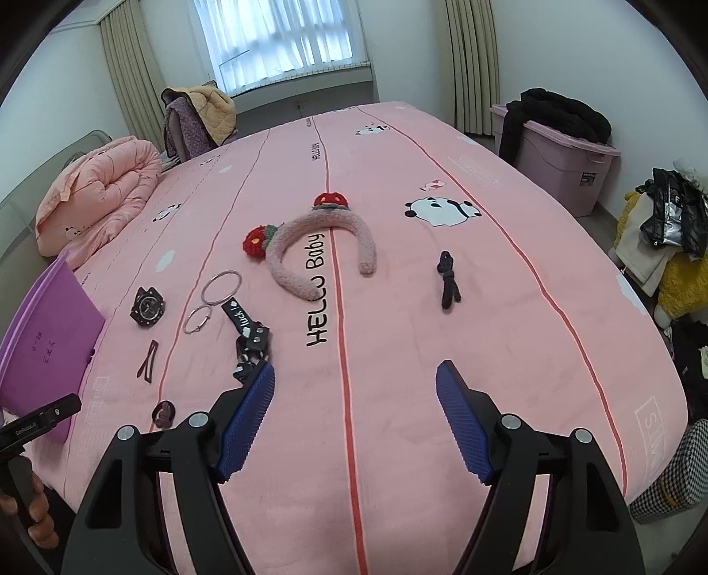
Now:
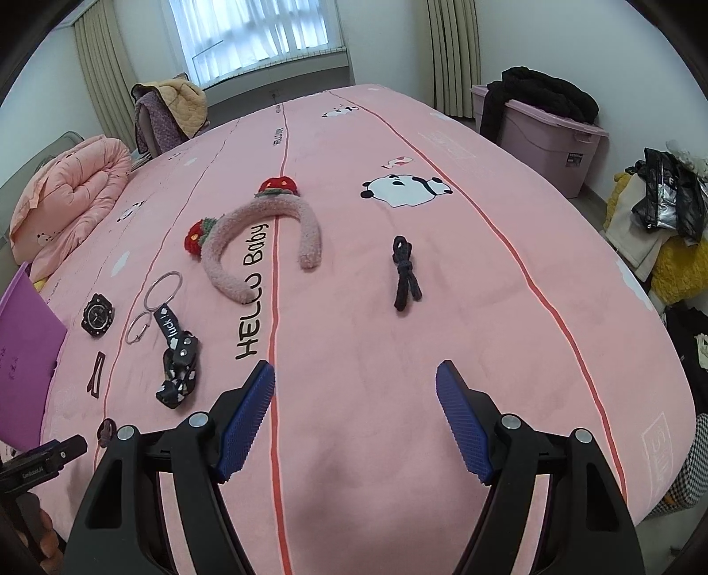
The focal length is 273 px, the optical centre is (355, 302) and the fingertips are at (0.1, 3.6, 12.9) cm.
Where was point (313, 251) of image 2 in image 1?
[372, 259]
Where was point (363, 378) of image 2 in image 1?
[420, 360]
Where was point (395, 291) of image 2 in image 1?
[440, 294]
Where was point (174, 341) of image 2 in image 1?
[247, 330]
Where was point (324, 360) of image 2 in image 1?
[387, 346]
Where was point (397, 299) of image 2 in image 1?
[443, 301]
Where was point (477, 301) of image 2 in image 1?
[504, 304]
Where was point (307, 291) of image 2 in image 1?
[367, 292]
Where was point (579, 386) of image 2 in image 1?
[582, 370]
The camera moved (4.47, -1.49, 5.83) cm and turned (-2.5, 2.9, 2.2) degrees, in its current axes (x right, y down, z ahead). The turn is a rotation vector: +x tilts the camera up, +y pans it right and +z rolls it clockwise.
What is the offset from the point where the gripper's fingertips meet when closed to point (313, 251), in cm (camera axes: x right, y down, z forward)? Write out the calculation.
Same point in image 1: (372, 259)
Lens distortion: small
Corrected for the turn = (372, 259) rotated by (2.5, -2.9, -2.2) degrees = (356, 246)
Disparity in x = 356 - 313 = 43 px
Pixels from centre = 356 - 355 = 1 px
Depth = (focal length · move right - pixels from centre · move ahead) / disparity = (273 · 4.47 - 1 · 5.83) / 43 = (1220.31 - 5.83) / 43 = 1214.48 / 43 = 28.2 cm
Right of the camera ≈ -4.5 cm
Down from the camera ≈ -5.4 cm
Offset = (right, down, depth) - fingertips = (-4.5, -5.4, 28.2) - (0.1, 3.6, 12.9) = (-4.6, -9.0, 15.3) cm
Would closing now pinch that exact spot? no
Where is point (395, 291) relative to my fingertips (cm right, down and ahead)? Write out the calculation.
Same point in image 1: (440, 294)
Lens distortion: too large to triangulate
Depth by eye ≈ 23.9 cm
Right of the camera = (x - centre x) · depth / focal length = (395 - 355) · 23.9 / 273 = 3.5 cm
Down from the camera = (y - centre y) · depth / focal length = (291 - 302) · 23.9 / 273 = -1.0 cm
Offset = (right, down, depth) - fingertips = (3.5, -1.0, 23.9) - (0.1, 3.6, 12.9) = (3.4, -4.6, 11.0) cm
Would closing now pinch that exact spot? no
